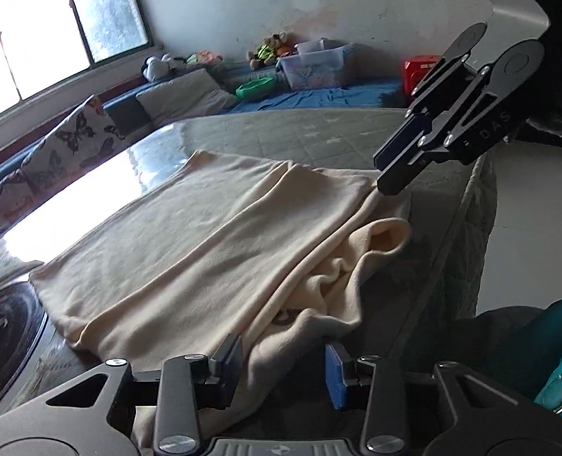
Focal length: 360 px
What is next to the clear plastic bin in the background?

Some colourful stuffed toys are next to the bin.

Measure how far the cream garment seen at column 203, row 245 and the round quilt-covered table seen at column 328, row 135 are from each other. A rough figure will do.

267 millimeters.

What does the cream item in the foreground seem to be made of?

Soft fabric

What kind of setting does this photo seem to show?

It shows an indoor room with a window, cushions and a covered surface in the foreground.

